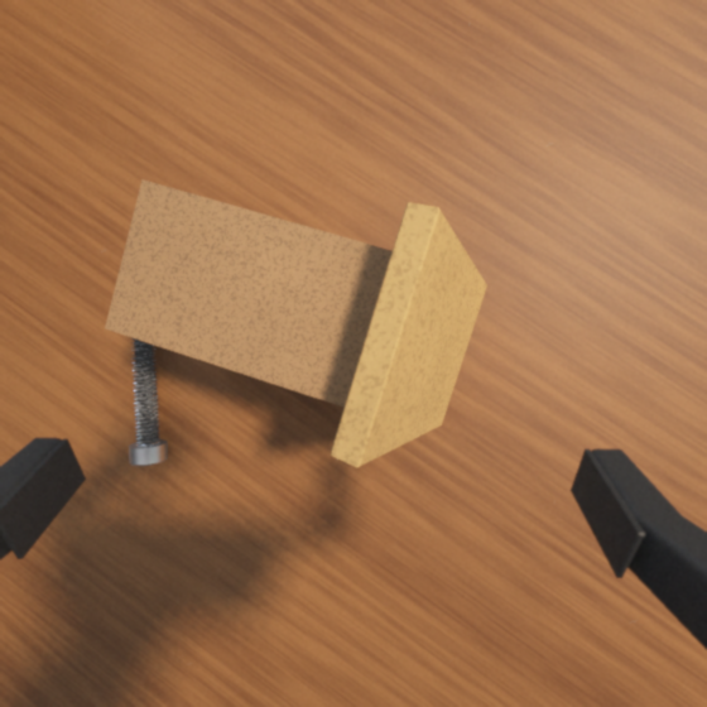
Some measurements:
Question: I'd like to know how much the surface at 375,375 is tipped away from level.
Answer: 18 deg

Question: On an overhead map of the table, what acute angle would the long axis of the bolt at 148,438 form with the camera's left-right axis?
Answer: 89 deg

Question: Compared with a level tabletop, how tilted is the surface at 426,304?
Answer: 72 deg

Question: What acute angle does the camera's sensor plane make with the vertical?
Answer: 83 deg

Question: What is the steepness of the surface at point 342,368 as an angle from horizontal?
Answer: 0 deg

